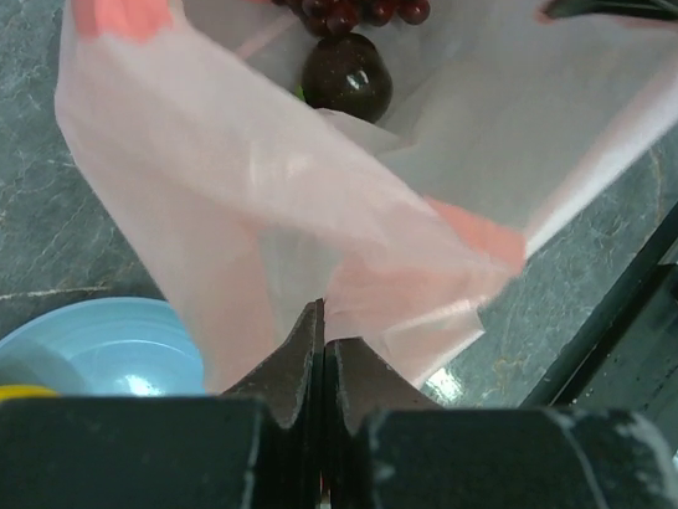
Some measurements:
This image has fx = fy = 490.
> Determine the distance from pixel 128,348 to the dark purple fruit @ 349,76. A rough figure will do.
A string stretched from pixel 128,348 to the dark purple fruit @ 349,76 would measure 0.23 meters.
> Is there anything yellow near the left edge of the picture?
Yes, there is.
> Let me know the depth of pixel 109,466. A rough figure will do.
The distance between the camera and pixel 109,466 comes out to 0.03 meters.
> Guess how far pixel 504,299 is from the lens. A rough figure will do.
From where the picture was taken, pixel 504,299 is about 0.40 meters away.
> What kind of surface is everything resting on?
A grey, marble-look surface
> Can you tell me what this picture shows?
A dark gripper is at a pink and white plastic bag, with a round dark fruit and red grape-like fruit by its opening and a light blue dish off to the left.
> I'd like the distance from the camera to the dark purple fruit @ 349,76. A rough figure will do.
From where the picture was taken, the dark purple fruit @ 349,76 is about 0.32 meters away.
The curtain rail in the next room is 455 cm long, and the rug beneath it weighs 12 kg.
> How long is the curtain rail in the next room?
The curtain rail is 455 cm long.
